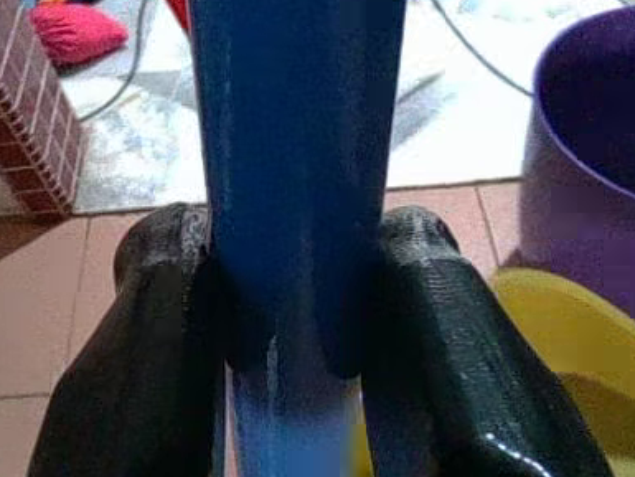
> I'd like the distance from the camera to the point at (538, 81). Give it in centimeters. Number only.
71.6
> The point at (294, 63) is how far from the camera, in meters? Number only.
0.063
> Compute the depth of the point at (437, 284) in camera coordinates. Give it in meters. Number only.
0.078
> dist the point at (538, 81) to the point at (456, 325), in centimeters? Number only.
70.0
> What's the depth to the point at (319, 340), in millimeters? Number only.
86
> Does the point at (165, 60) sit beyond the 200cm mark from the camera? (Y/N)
N
